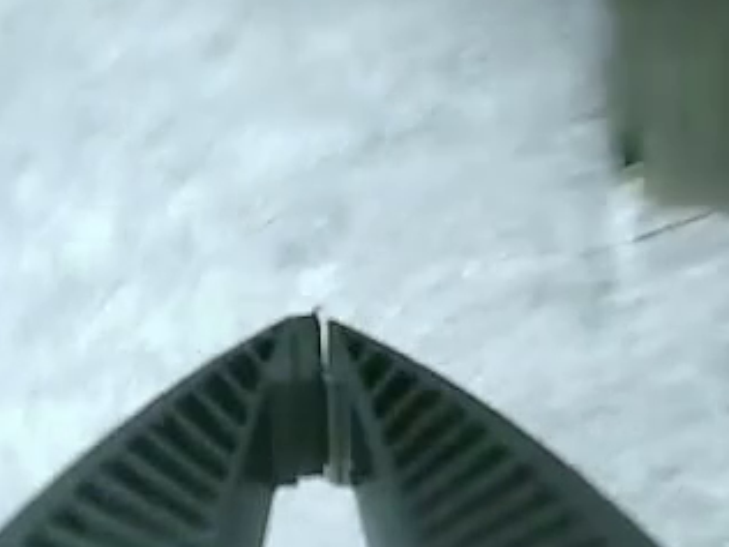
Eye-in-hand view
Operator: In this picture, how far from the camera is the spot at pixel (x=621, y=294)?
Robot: 21.4 centimeters
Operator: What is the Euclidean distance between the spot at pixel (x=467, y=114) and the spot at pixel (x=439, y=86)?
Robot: 0.8 centimeters
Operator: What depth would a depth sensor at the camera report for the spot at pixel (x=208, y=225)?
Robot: 22.3 centimeters
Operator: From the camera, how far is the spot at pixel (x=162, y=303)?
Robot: 23.1 centimeters
